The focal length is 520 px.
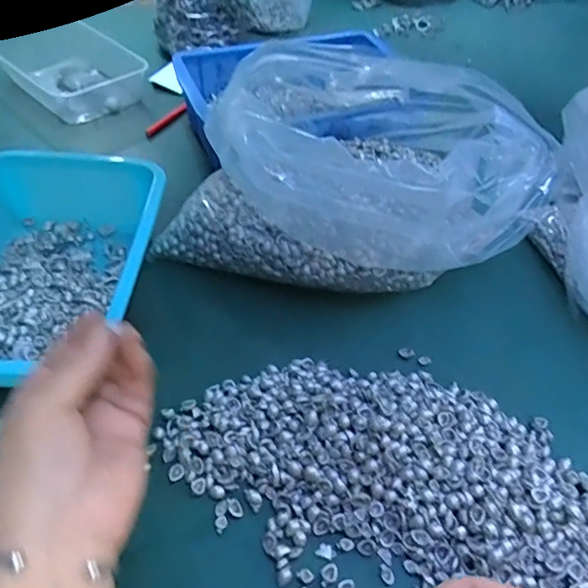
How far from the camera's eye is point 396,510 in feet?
1.217

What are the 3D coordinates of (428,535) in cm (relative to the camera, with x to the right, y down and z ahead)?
(9.4, 16.9, 36.0)

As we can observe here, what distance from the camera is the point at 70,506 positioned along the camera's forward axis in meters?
0.221

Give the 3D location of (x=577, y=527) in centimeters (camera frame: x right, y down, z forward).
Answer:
(20.0, 16.5, 36.4)

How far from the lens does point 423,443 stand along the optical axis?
1.284ft

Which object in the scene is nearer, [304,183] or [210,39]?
[304,183]

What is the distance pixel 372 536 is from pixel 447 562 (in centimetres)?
5.2

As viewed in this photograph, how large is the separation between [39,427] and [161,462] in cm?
18.0

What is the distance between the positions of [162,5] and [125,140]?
0.819 ft

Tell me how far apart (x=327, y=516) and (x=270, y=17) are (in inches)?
33.42

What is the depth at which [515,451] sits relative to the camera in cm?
39.4

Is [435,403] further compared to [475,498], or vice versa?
[435,403]

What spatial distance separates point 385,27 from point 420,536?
88.8 centimetres

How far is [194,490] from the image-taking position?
0.380 meters

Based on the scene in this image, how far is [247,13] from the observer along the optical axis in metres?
0.817

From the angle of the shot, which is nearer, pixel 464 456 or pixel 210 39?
pixel 464 456

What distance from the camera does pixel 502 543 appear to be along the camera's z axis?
0.356 meters

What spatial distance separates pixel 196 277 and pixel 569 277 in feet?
1.239

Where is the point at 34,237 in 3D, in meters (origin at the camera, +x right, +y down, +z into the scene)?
(-0.272, -0.059, 0.541)

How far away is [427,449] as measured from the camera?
38.9 cm

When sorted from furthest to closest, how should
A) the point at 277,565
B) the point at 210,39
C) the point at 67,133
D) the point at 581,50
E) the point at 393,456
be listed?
the point at 581,50, the point at 210,39, the point at 67,133, the point at 393,456, the point at 277,565

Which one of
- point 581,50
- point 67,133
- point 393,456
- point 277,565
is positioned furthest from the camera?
point 581,50

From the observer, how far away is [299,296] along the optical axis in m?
0.541
